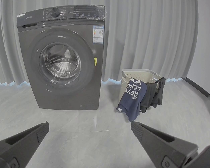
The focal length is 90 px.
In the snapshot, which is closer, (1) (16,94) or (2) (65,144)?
(2) (65,144)

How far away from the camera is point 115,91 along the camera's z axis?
1.16 meters

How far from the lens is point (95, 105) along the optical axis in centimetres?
79.0

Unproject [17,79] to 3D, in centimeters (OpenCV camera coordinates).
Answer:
(-130.3, -4.9, 91.2)

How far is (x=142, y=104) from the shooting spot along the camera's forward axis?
75.1cm

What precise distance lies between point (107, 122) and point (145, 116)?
39.5 centimetres

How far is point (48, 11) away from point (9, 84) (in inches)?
57.34

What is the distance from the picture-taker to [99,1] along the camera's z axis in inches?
30.93

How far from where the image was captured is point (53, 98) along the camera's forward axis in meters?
0.67

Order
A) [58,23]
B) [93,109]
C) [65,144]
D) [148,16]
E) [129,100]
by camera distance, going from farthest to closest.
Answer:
[148,16], [93,109], [129,100], [65,144], [58,23]

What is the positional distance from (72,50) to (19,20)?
1.426 feet

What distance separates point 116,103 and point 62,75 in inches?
24.98

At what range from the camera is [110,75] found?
1.38 m

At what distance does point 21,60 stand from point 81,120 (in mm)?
1160

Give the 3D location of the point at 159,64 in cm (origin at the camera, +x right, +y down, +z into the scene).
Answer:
(95.7, -32.2, 142.4)

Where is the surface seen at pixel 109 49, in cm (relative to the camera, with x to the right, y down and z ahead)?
(6.8, -44.9, 110.2)

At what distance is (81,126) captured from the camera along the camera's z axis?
0.66 m

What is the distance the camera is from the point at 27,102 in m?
0.74

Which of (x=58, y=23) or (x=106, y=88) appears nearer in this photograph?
(x=58, y=23)

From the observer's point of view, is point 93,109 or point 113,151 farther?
point 93,109

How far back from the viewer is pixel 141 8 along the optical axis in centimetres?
87.2

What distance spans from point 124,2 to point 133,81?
3.226 ft

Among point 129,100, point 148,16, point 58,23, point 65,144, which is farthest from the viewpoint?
point 148,16
